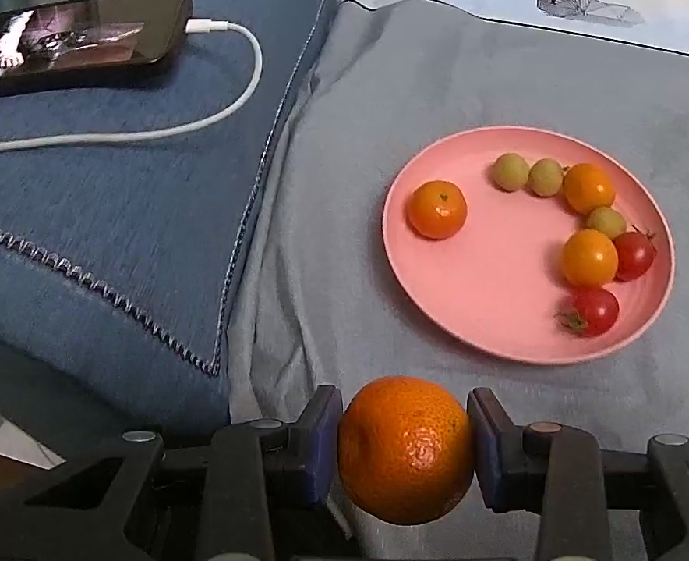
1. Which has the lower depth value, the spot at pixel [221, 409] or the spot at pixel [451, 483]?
the spot at pixel [451, 483]
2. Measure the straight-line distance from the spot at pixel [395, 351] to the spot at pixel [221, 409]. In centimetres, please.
around 11.0cm
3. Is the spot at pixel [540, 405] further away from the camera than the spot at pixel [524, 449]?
yes
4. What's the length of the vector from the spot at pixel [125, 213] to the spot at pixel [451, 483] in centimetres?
around 19.9cm
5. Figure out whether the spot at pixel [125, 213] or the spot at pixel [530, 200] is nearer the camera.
the spot at pixel [125, 213]
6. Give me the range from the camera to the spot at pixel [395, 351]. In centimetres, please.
around 34.7cm
